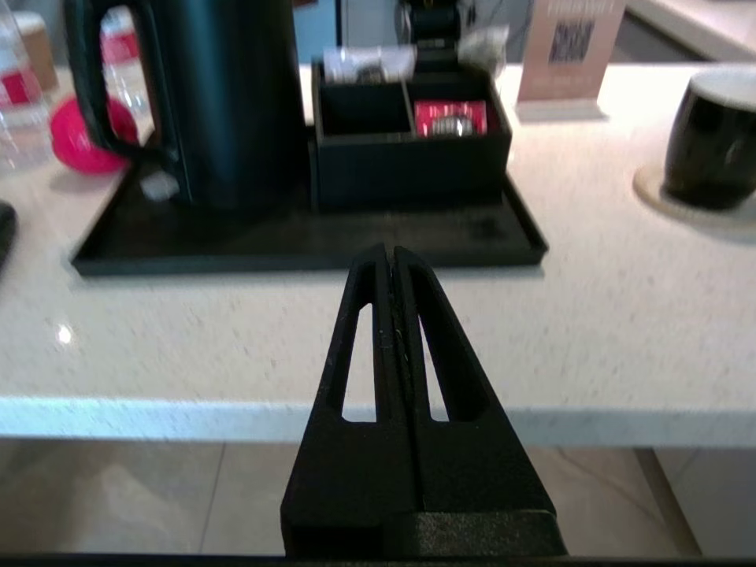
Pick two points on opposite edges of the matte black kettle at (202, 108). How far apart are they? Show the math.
Actual size ≈ 17.1 cm
Endpoints: (79, 108), (302, 108)
Size in the image = 302 - 79 = 223 px
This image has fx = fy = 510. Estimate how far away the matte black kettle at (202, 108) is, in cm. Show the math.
Distance from the camera = focal length · actual size / size in the image = 510 · 17.1 / 223 = 39.1 cm
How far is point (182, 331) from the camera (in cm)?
35.1
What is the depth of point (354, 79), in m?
0.478
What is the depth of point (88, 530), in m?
1.119
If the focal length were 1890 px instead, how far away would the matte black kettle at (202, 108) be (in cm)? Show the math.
Distance from the camera = focal length · actual size / size in the image = 1890 · 17.1 / 223 = 144.9 cm
